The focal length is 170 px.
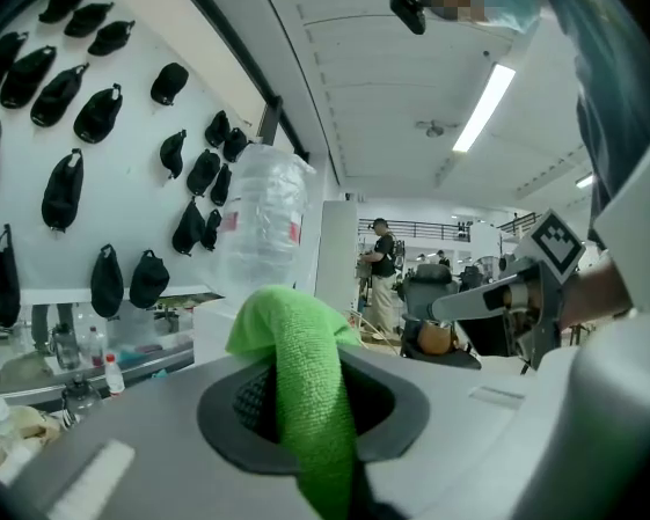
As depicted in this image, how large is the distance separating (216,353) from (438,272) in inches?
66.43

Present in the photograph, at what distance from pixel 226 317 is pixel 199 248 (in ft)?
2.229

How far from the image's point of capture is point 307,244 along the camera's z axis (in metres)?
2.059

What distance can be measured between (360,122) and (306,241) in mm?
1711

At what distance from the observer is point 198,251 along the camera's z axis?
83.8 cm

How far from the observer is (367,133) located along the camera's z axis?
209.7cm

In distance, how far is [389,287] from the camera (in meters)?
2.535

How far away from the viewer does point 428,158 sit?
2.381 meters

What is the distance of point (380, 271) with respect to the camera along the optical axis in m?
2.565

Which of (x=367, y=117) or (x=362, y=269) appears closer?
(x=367, y=117)

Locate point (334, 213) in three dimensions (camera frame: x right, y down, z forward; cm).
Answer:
(11.5, -55.4, 204.3)

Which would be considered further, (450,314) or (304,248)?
(304,248)

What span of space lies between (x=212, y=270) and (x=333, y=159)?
264.0cm

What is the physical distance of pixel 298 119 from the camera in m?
1.609

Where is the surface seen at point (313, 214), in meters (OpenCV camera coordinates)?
(-0.138, -0.557, 2.096)

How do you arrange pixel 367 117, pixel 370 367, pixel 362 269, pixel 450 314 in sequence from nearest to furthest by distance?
1. pixel 370 367
2. pixel 450 314
3. pixel 367 117
4. pixel 362 269

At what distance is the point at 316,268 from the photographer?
6.655ft

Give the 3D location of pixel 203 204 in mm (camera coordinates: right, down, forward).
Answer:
(-680, -316, 820)

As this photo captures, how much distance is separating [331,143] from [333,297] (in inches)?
82.32

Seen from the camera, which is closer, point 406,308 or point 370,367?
point 370,367

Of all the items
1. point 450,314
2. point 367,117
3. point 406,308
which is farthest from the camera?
point 367,117

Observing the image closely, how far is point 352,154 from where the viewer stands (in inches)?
102.79

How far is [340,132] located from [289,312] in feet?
8.979
